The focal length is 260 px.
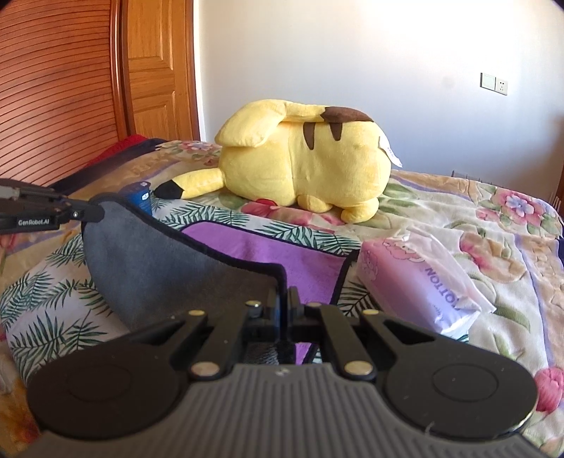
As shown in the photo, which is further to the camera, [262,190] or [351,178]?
[262,190]

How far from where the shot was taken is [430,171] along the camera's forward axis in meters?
1.269

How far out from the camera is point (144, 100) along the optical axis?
1.260 metres

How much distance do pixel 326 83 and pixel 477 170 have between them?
3.213 feet

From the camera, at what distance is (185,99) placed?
5.124 feet

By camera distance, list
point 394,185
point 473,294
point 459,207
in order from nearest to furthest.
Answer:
1. point 473,294
2. point 459,207
3. point 394,185

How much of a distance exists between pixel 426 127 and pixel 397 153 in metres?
0.229

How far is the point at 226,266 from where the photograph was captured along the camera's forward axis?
17.7cm

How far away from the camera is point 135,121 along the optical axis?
4.102 feet

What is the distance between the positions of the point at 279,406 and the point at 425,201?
0.627 m

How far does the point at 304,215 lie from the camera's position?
0.504 m

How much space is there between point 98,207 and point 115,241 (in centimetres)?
4.3

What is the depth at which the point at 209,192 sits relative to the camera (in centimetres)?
56.8

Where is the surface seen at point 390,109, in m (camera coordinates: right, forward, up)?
(0.573, 1.212, 0.648)

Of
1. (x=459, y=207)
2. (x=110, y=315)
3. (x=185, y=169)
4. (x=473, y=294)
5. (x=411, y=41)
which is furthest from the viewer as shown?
(x=411, y=41)

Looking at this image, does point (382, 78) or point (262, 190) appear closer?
point (262, 190)

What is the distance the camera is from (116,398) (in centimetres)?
3.9

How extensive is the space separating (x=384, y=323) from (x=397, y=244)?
0.244 m

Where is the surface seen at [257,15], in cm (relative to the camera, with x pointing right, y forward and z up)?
(-16.2, 119.5, 132.5)

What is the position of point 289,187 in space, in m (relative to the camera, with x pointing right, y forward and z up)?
(0.013, 0.520, 0.086)

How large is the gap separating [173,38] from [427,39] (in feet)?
5.028

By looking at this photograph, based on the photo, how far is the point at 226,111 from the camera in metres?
1.659

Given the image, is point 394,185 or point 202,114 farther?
point 202,114
